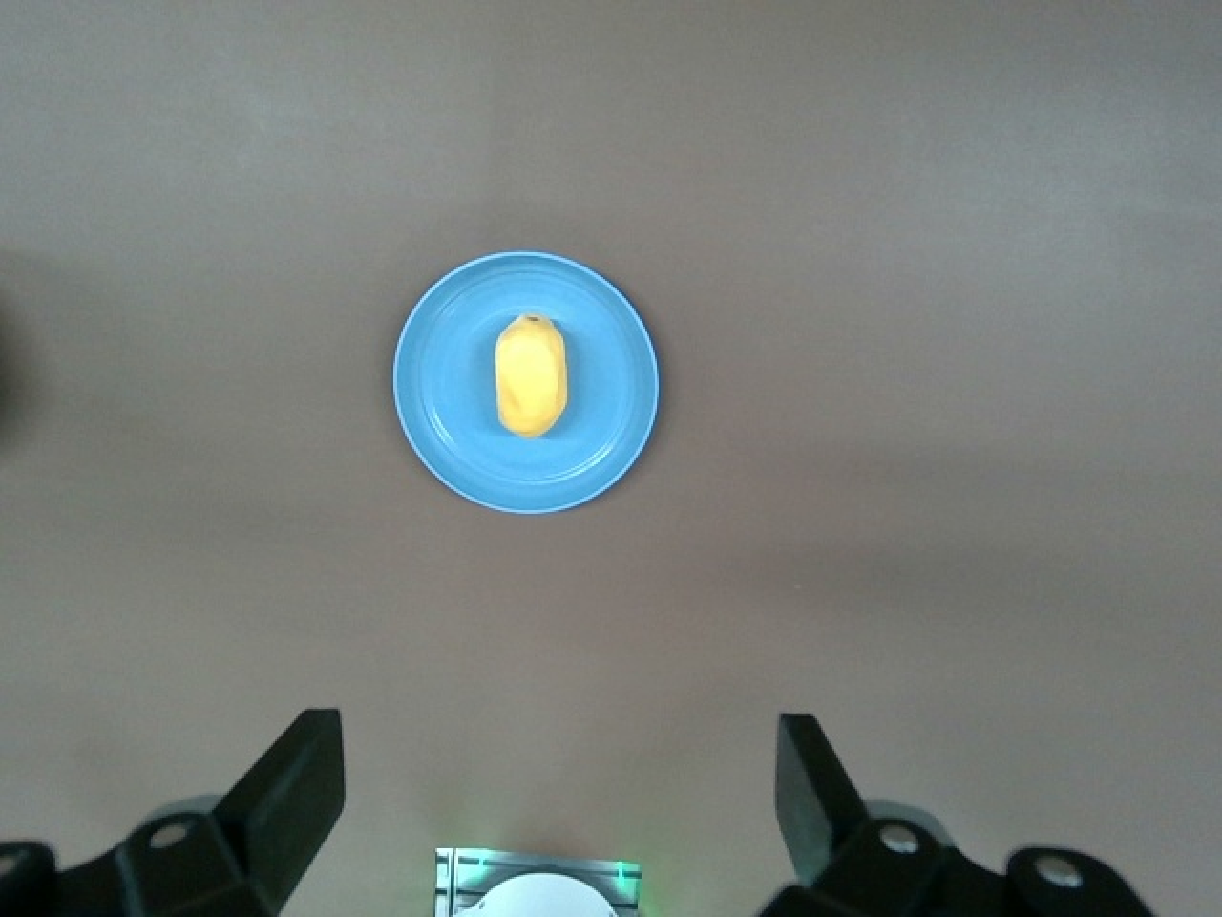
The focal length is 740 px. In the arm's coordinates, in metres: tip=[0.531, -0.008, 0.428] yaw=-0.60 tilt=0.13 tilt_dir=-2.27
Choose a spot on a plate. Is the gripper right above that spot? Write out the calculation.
Plate: pixel (602, 409)
Spot straight below the gripper: (603, 406)
Offset right in the picture ≈ -0.001 m
Offset up in the picture ≈ -0.003 m
Picture right, in the arm's axes = (cos(yaw), sin(yaw)) = (cos(-0.60), sin(-0.60)) = (0.825, -0.565)
Picture up, in the arm's axes = (-sin(yaw), cos(yaw)) = (0.565, 0.825)
Move = offset right · picture right + offset up · picture up = -0.001 · (0.825, -0.565) + (-0.003) · (0.565, 0.825) = (-0.003, -0.002) m
Goal = tip + move = (0.531, -0.008) + (-0.003, -0.002) = (0.528, -0.010) m
Length of the move = √((-0.003)² + (-0.002)²) = 0.004 m
Lined up (within 0.02 m)? 0.004 < 0.02, so yes
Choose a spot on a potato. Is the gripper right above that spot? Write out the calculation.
Potato: pixel (533, 375)
Spot straight below the gripper: (603, 406)
Offset right in the picture ≈ -0.047 m
Offset up in the picture ≈ 0.031 m
Picture right, in the arm's axes = (cos(yaw), sin(yaw)) = (cos(-0.60), sin(-0.60)) = (0.825, -0.565)
Picture up, in the arm's axes = (-sin(yaw), cos(yaw)) = (0.565, 0.825)
Move = offset right · picture right + offset up · picture up = -0.047 · (0.825, -0.565) + 0.031 · (0.565, 0.825) = (-0.021, 0.052) m
Goal = tip + move = (0.531, -0.008) + (-0.021, 0.052) = (0.510, 0.044) m
Length of the move = √((-0.021)² + 0.052²) = 0.056 m
Lined up (within 0.02 m)? 0.056 ≥ 0.02, so no
